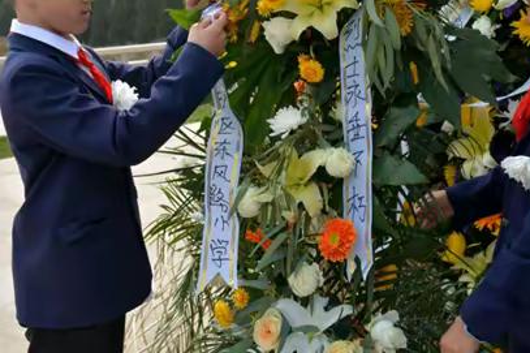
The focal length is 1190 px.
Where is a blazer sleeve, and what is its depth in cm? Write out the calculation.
Position in the image: (104, 121)
Opposite edges: (16, 116), (203, 98)
Apparent size = √((203 - 16)² + (116 - 98)²) = 188 px
True size ≈ 36.7 cm
Depth = focal length × true size / apparent size = 1190 × 36.7 / 188 = 232.3 cm
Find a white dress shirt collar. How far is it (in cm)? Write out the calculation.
Position in the image: (47, 38)
Opposite edges: (11, 24), (78, 48)
Apparent size = √((78 - 11)² + (48 - 24)²) = 71 px
True size ≈ 14.8 cm
Depth = focal length × true size / apparent size = 1190 × 14.8 / 71 = 248.1 cm
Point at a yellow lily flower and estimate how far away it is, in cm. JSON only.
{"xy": [317, 5], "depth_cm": 212.3}
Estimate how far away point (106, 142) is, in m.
2.299
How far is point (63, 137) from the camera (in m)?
2.327
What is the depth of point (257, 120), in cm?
223.6
